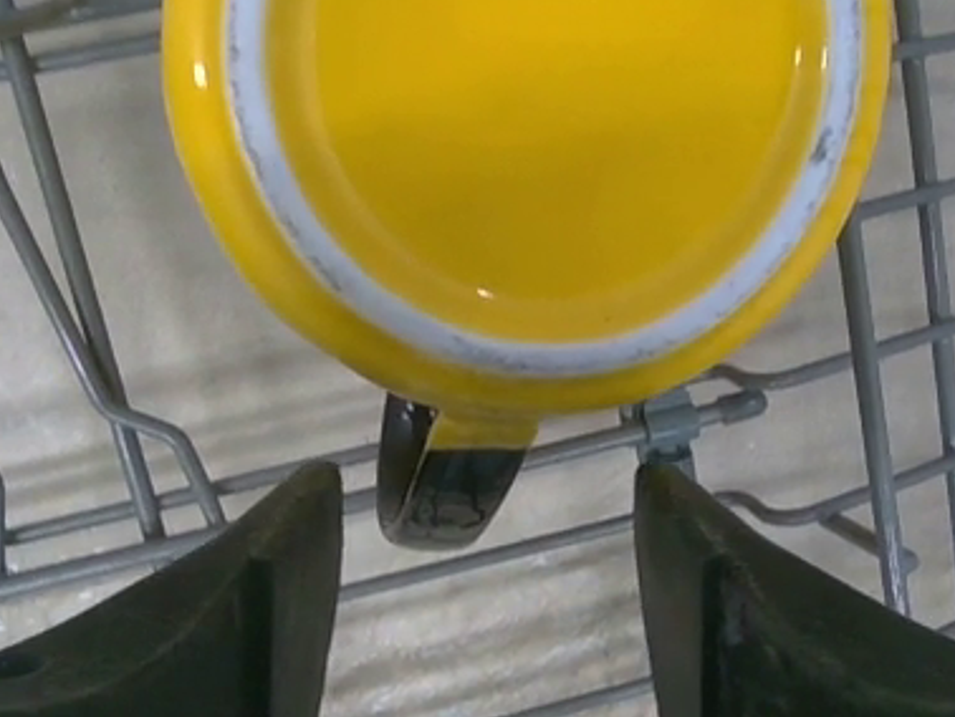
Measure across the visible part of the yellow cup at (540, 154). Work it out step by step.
True size ≈ 7.9 cm
Opposite edges: (178, 154), (872, 154)
Size in pixels = 872 − 178 = 694 px
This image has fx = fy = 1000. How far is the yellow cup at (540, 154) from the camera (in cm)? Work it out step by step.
Depth = focal length × true size / size in pixels = 1000 × 7.9 / 694 = 11.4 cm
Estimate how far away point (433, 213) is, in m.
0.109
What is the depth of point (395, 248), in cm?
10.9
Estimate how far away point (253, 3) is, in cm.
9.9
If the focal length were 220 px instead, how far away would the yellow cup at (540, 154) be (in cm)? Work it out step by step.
Depth = focal length × true size / size in pixels = 220 × 7.9 / 694 = 2.5 cm
